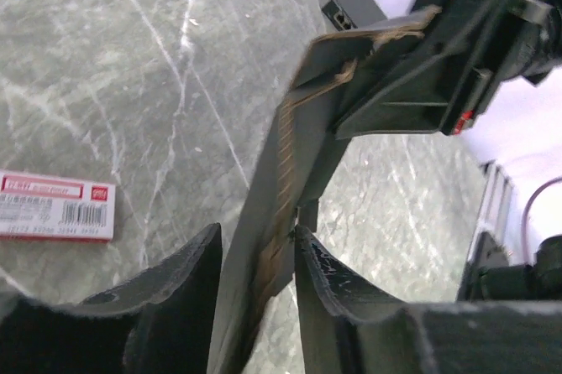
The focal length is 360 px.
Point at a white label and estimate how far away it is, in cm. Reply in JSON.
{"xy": [42, 207], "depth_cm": 21.7}
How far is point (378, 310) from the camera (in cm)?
6.8
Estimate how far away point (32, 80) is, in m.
0.252
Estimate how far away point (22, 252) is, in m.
0.216
